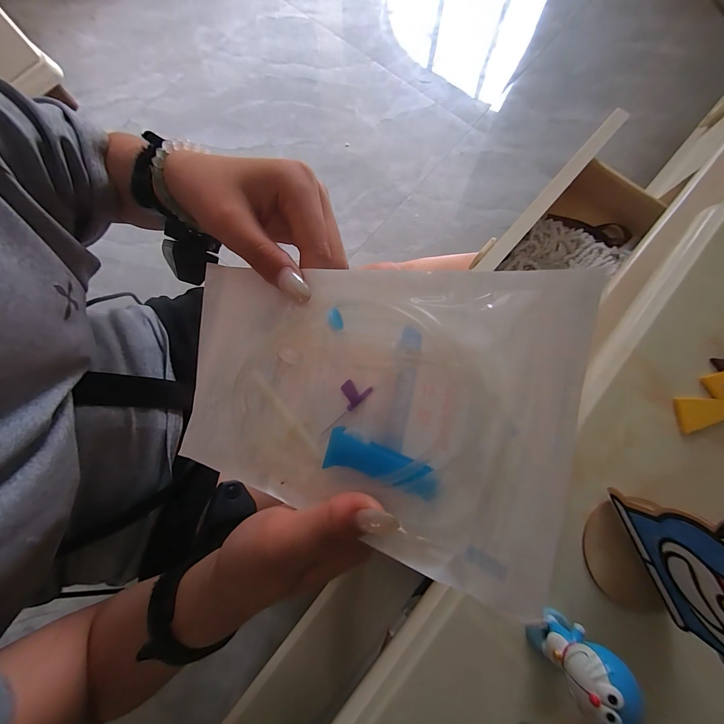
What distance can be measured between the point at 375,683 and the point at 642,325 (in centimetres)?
41.0

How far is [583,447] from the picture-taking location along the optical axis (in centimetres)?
28.4

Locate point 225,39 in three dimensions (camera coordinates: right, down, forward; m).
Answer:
(-0.433, -1.023, 0.978)

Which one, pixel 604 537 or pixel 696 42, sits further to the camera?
pixel 696 42

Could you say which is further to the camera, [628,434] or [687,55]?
[687,55]

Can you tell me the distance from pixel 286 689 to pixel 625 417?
675mm

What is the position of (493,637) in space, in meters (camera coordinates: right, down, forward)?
(0.108, 0.228, 0.255)

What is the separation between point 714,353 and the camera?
29.9cm

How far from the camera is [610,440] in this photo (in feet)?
0.936

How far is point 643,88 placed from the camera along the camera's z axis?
1.016 metres

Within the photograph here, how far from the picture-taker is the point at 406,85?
932 mm

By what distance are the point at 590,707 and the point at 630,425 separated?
0.212 meters

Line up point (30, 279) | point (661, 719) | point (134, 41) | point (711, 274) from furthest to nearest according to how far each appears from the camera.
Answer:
point (134, 41) > point (711, 274) > point (661, 719) > point (30, 279)

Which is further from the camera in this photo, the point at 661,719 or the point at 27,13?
the point at 27,13

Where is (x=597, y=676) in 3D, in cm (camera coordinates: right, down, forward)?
(14.8, 19.7, 19.4)

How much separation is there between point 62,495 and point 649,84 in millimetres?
1749

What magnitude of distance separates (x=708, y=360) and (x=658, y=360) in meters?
0.048

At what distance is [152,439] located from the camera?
31.8 cm

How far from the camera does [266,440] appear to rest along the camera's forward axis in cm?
15.9

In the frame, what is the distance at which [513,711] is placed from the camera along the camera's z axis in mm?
245

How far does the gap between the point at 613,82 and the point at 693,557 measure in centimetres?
146.5

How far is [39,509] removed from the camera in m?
0.215

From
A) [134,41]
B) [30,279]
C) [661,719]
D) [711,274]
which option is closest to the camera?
[30,279]
